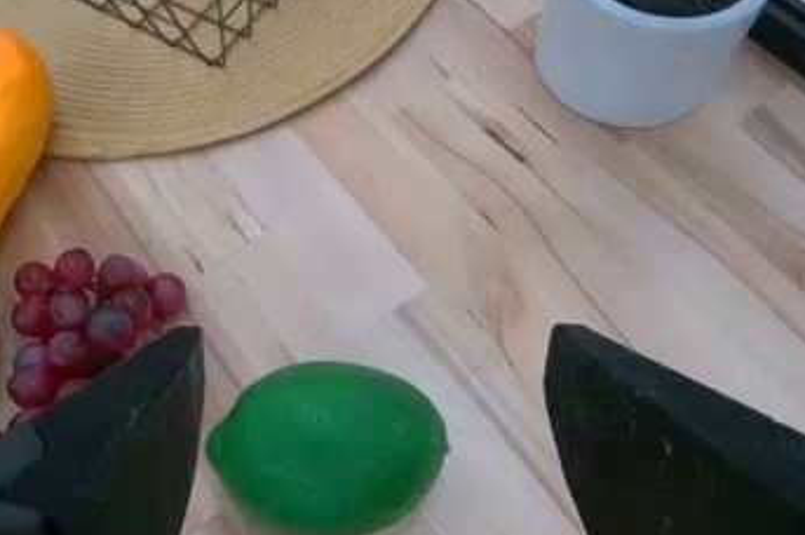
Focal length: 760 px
Operator: Describe the move, relative to the hand, that would put the fingertips at the green lime at (327, 444). Report lengths in centimetres. No need to be exact.
Robot: Left by 0 cm, then down by 11 cm, then forward by 13 cm.
